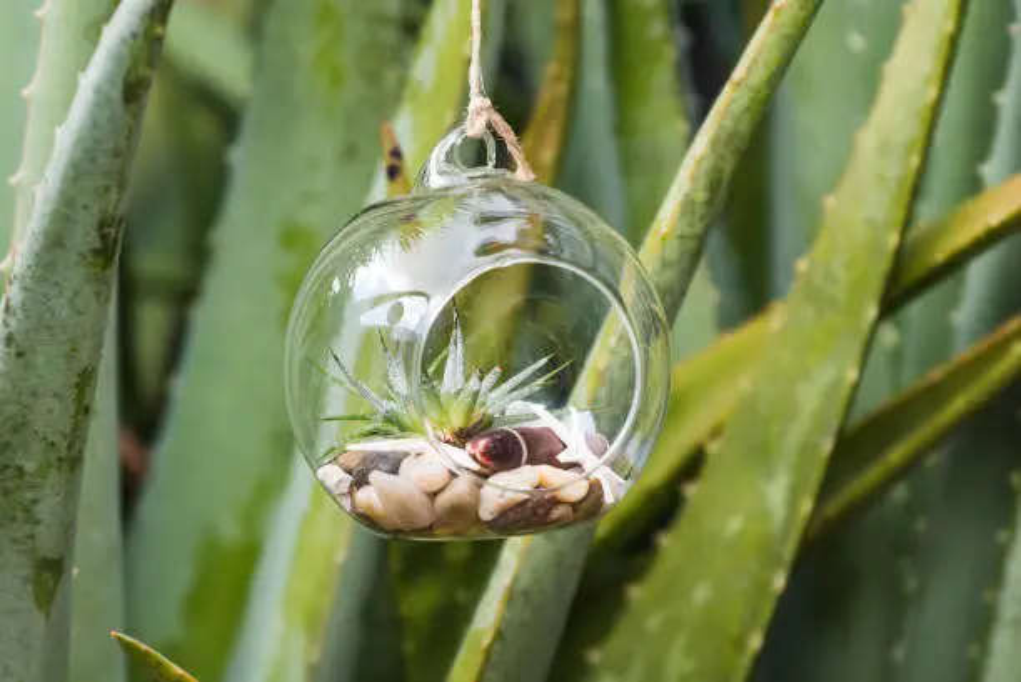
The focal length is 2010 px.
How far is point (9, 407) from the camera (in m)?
0.561
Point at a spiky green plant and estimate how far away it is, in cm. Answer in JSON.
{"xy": [439, 396], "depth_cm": 52.1}
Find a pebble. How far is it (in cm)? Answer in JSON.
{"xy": [394, 502], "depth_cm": 52.2}
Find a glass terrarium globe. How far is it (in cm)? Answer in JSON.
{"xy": [476, 359], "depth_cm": 52.6}
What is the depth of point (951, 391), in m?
0.735
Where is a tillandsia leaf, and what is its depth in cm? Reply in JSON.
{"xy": [454, 362], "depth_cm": 52.3}
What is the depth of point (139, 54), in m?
0.536
